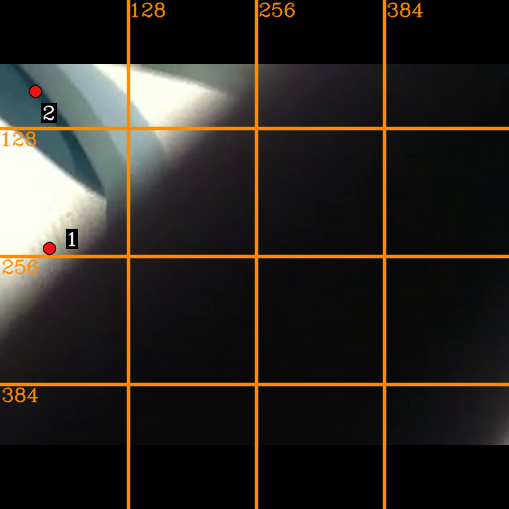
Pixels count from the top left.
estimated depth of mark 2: 148mm
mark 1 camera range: 365mm
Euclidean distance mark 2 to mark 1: 228mm
